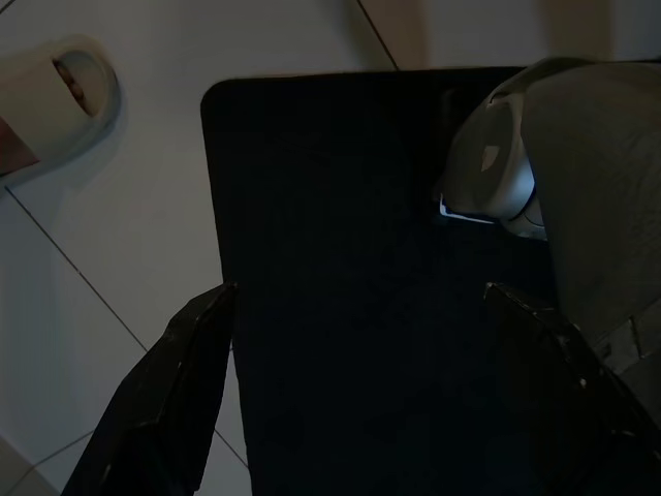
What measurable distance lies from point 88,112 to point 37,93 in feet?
0.165

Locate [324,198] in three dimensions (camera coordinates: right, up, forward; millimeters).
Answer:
(-9, 68, 558)

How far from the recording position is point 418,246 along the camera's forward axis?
0.583 m

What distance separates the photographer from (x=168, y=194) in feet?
1.771

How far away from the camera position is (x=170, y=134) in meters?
0.517

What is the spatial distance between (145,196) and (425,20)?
1.382 ft

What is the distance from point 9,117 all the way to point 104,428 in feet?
1.722

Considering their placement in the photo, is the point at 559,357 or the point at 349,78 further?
the point at 349,78

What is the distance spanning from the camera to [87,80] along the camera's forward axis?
1.550 ft

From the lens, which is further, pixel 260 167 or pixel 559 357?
pixel 260 167

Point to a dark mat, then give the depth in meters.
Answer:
[341, 258], 0.584 meters

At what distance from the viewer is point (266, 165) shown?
1.771 feet

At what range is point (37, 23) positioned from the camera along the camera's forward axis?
18.42 inches

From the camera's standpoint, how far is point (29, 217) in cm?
53.7

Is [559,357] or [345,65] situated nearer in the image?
[559,357]

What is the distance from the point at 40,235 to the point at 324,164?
1.289 ft

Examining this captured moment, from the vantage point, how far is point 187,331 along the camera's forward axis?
8.2cm

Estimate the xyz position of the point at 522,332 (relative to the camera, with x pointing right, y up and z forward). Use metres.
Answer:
(0.042, -0.018, 0.090)
